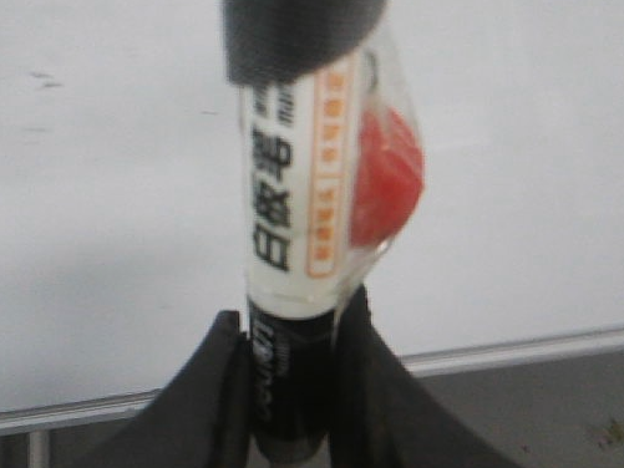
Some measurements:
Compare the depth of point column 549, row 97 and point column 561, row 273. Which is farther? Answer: Point column 561, row 273
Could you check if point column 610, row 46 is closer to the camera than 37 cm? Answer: Yes
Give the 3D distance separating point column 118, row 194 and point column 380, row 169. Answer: About 18.0 cm
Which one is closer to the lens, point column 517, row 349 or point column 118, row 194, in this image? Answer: Point column 118, row 194
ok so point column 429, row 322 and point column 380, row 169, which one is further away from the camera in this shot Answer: Point column 429, row 322
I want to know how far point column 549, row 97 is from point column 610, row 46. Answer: About 2.6 cm
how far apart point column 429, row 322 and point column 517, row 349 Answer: About 5.5 cm
